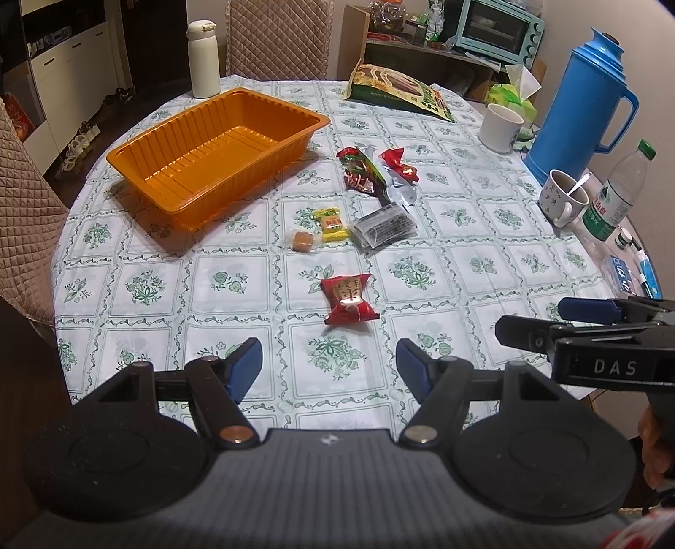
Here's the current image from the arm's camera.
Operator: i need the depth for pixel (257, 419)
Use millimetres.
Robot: Maybe 240 millimetres.
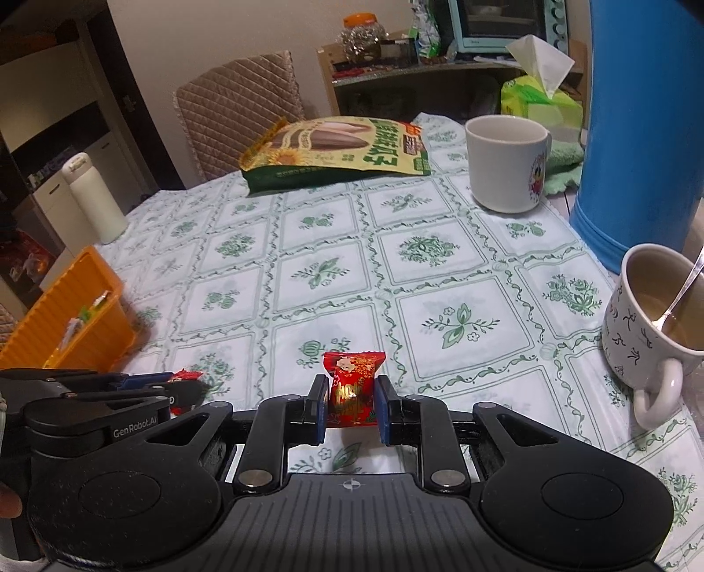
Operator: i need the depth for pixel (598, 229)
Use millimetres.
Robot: Maybe 224 millimetres.
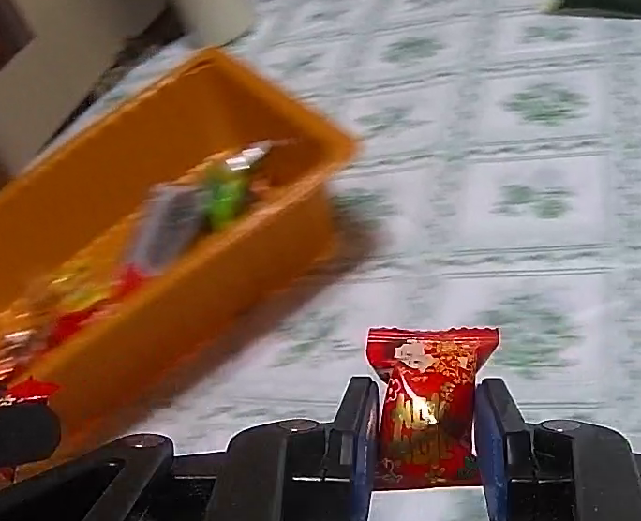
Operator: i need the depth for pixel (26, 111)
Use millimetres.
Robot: Maybe 2216 millimetres.
